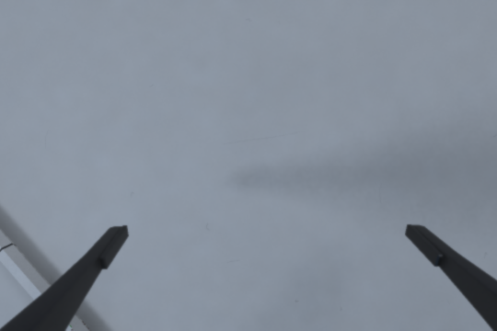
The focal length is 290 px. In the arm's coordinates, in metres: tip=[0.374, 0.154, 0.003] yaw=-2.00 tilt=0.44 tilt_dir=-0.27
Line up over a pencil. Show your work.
Pencil: at (5, 248)
Where the gripper would land: (267, 219)
Offset right in the image: about -0.134 m
Offset up in the image: about -0.014 m
Image right, in the arm's axes = (cos(yaw), sin(yaw)) = (cos(-2.00), sin(-2.00)) = (-0.416, -0.909)
Image up, in the arm's axes = (-sin(yaw), cos(yaw)) = (0.909, -0.416)
Move = offset right * image right + offset up * image up = -0.134 * (-0.416, -0.909) + (-0.014) * (0.909, -0.416) = (0.043, 0.128) m
Goal = tip + move = (0.374, 0.154) + (0.043, 0.128) = (0.417, 0.282) m
Distance to move = sqrt(0.043^2 + 0.128^2) = 0.135 m
Lined up before moving (within 0.02 m)? 0.135 >= 0.02, so no
